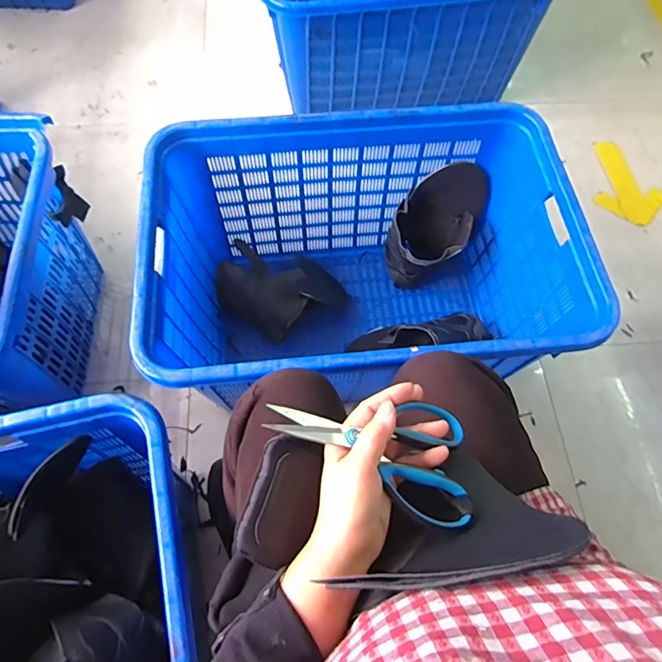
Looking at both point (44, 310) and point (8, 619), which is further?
point (44, 310)

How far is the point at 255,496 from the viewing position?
377mm

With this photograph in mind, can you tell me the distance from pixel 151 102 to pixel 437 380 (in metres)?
1.322

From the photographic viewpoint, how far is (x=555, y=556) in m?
0.297

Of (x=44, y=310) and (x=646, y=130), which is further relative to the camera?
(x=646, y=130)

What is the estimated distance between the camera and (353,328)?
1.122 meters

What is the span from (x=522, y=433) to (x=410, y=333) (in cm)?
39.3

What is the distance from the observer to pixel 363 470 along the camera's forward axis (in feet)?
1.228

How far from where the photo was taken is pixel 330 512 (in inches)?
14.75

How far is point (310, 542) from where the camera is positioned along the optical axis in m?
0.373

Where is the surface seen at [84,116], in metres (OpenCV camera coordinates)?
(-0.736, -0.641, 1.422)

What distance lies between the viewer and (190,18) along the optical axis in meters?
1.618

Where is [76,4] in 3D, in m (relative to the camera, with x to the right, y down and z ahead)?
(-0.895, -1.150, 1.679)

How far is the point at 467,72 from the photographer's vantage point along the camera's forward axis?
127.5 centimetres

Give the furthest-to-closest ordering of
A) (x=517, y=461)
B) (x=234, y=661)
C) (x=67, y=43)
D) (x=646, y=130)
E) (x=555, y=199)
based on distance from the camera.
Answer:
(x=67, y=43) > (x=646, y=130) > (x=555, y=199) > (x=517, y=461) > (x=234, y=661)

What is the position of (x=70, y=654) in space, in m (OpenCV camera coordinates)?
(-0.294, 0.366, 0.539)

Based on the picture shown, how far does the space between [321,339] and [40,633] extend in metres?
0.707

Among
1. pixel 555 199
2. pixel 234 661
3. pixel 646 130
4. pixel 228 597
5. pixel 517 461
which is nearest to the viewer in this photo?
pixel 234 661

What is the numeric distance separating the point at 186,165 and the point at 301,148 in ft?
0.742

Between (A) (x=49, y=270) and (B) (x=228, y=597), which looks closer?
(B) (x=228, y=597)

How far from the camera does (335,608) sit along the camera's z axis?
35.4cm

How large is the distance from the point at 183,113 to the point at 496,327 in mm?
1082

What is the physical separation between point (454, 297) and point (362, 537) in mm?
881
